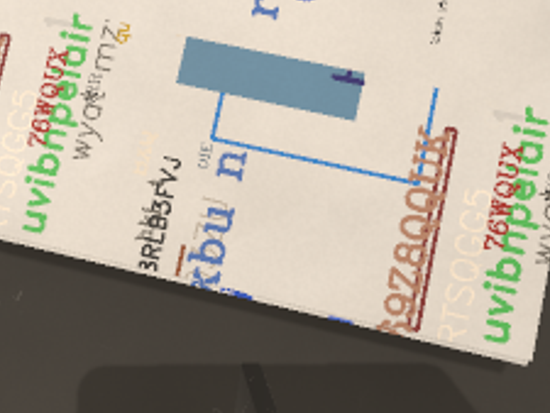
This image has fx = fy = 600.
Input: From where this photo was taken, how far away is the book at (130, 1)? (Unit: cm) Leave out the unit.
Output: 10.9
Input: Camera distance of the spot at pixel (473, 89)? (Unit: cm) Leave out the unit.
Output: 12.3
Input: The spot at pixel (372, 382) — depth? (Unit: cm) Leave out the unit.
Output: 13.2
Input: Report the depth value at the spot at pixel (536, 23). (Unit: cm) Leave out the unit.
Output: 12.6
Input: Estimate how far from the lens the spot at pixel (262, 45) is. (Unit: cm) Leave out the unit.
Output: 11.4
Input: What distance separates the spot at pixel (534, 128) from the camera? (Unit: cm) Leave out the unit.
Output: 12.5
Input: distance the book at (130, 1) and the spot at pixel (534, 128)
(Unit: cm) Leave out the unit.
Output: 7.7
